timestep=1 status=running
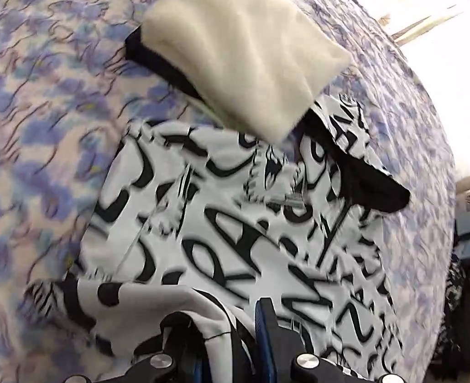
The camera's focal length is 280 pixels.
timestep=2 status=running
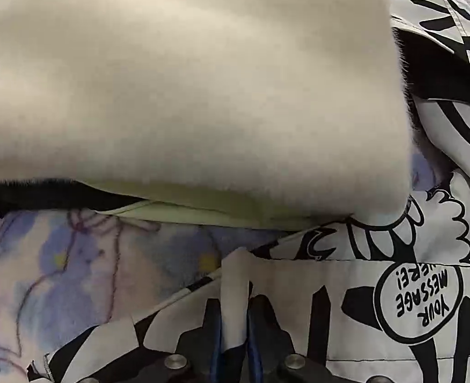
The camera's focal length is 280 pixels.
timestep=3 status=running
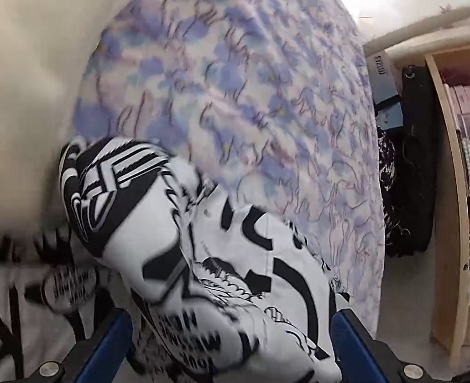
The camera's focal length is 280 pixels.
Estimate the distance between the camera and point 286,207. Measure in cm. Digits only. 39.1
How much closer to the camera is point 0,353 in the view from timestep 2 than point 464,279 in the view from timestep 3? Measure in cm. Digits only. 58.3
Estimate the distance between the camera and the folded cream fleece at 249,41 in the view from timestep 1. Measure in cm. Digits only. 36.1
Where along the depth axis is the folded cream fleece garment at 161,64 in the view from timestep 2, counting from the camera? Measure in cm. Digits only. 7.0
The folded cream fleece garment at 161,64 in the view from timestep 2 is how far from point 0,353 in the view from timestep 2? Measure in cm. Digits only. 19.9
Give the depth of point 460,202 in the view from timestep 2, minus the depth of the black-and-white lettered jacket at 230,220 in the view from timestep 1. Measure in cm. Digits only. -22.9
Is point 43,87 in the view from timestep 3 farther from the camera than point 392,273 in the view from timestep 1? No.
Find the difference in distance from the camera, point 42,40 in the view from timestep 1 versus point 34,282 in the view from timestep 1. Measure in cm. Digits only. 6.7
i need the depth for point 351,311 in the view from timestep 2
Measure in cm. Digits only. 9.5
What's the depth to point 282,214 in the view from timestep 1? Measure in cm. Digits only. 38.7
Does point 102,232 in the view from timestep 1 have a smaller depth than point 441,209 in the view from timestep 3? Yes.
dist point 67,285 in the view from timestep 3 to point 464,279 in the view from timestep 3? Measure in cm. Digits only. 108.1
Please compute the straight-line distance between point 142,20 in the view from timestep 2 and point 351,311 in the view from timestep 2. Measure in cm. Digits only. 12.4
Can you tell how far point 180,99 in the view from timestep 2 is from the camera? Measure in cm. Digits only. 7.0
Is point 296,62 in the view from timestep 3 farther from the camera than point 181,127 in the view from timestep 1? Yes.
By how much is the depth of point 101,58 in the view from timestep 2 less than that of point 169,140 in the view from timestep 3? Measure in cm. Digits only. 20.4
